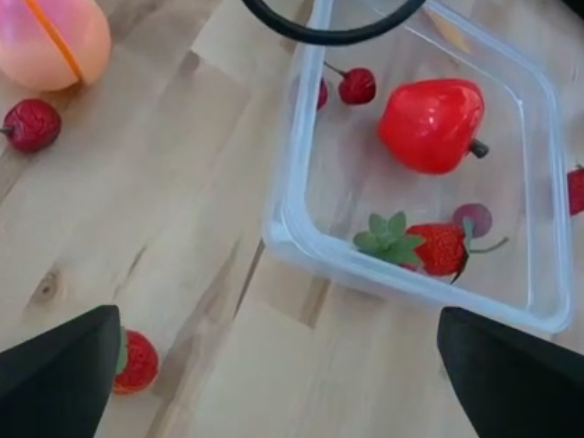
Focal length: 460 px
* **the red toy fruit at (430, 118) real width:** 5.8 centimetres
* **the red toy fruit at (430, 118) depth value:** 26.0 centimetres
